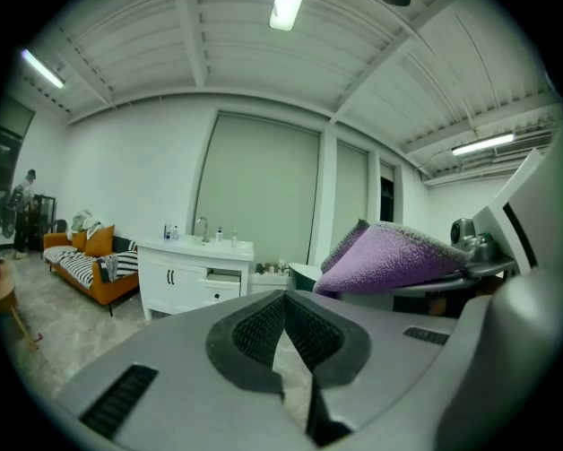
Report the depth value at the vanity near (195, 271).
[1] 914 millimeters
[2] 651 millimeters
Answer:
[1]
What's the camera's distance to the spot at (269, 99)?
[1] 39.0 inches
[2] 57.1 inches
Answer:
[2]
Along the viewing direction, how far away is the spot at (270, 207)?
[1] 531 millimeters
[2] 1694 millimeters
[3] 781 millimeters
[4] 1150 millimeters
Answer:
[2]
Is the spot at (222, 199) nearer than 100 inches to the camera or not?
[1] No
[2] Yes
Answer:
[2]
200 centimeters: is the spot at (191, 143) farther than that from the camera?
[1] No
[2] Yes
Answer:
[1]
